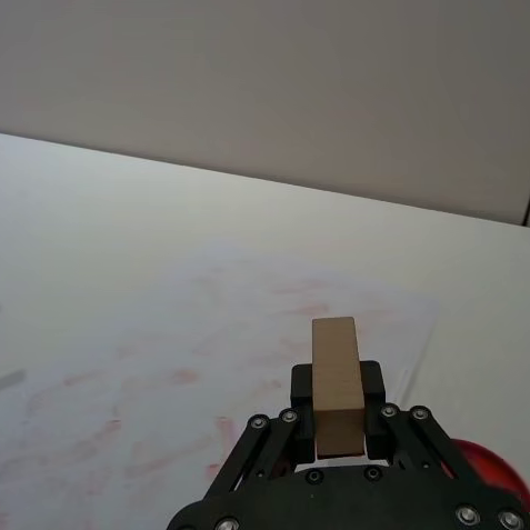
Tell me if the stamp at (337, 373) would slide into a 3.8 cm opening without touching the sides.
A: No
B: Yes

B

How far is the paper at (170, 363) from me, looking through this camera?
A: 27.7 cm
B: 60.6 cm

A

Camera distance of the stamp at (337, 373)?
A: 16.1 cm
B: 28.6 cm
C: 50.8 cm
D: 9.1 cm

A

